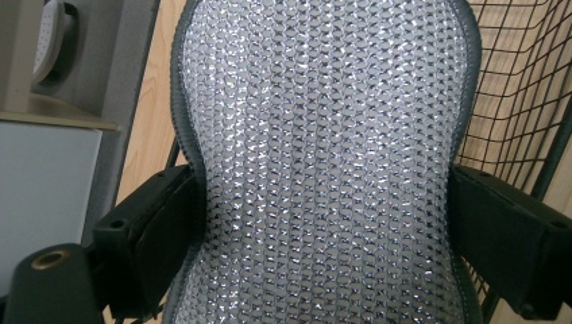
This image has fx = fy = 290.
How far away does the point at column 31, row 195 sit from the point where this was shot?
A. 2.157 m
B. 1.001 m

B.

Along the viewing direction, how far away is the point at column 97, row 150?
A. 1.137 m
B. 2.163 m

A.

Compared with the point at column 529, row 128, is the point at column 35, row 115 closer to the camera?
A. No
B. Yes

A.

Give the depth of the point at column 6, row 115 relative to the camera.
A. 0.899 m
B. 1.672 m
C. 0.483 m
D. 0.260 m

A.

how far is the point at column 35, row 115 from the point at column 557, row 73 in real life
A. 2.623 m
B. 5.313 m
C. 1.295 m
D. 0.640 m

C.

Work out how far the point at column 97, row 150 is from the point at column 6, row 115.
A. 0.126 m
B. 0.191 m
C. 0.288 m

C.

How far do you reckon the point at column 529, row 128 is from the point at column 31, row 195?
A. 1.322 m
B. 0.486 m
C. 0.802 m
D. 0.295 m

A.

